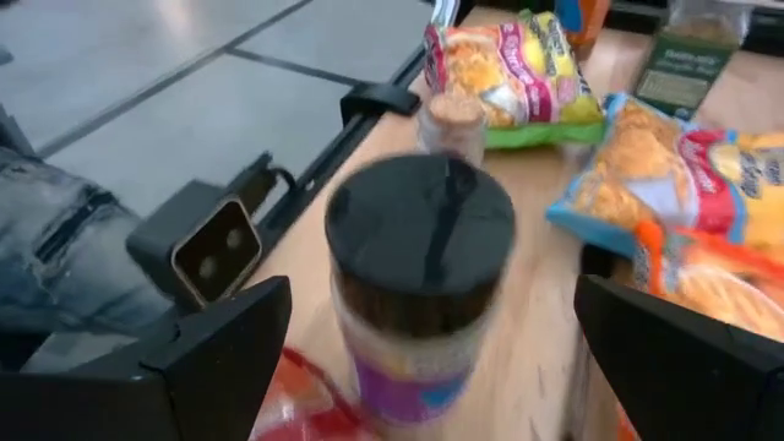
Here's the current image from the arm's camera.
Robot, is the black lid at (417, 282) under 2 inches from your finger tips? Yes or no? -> yes
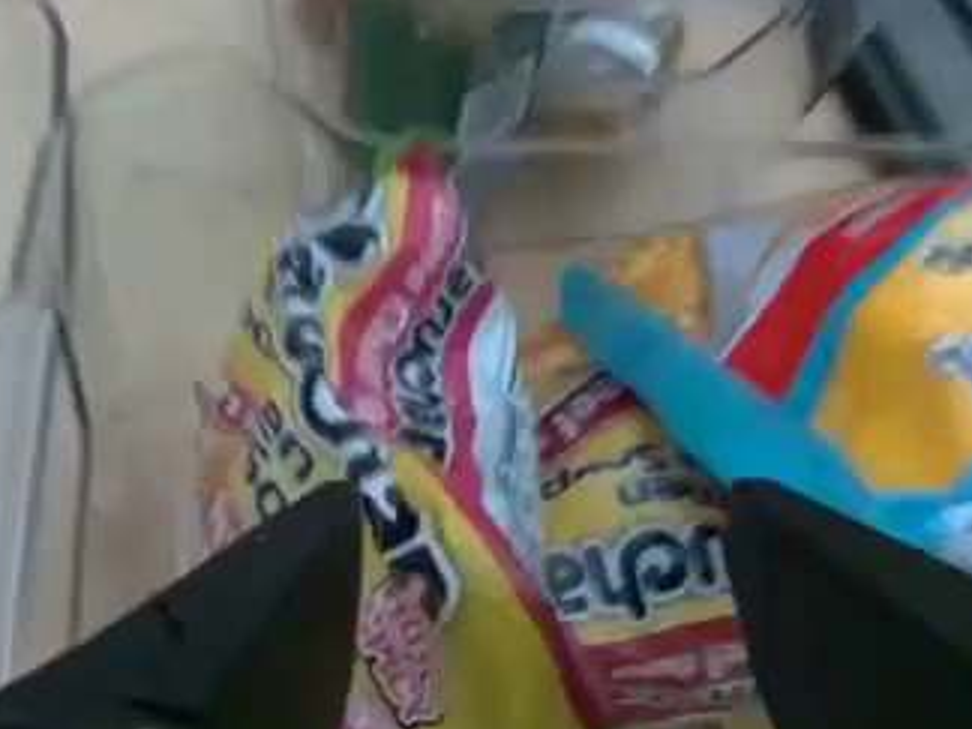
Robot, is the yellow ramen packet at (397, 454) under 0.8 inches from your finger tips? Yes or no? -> no
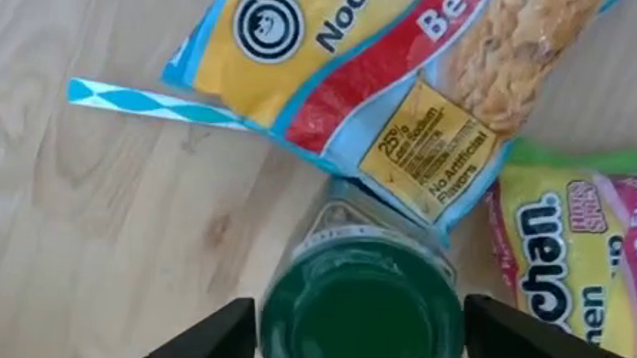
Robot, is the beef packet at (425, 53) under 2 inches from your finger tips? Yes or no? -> no
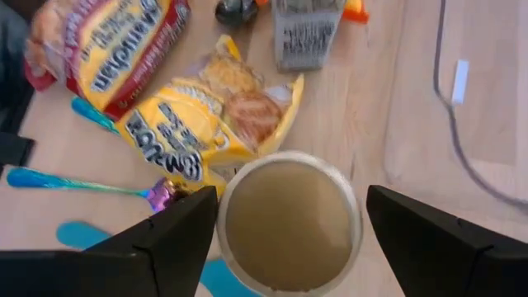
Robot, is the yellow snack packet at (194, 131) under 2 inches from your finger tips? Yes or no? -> no
